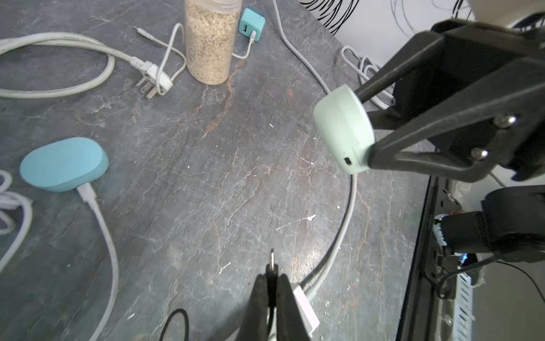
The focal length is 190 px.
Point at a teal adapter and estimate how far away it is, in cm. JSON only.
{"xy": [69, 162], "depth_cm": 18.1}
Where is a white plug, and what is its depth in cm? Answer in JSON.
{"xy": [148, 68], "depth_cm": 23.6}
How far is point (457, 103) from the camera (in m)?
0.095
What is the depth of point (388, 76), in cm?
13.3
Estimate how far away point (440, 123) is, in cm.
9.7
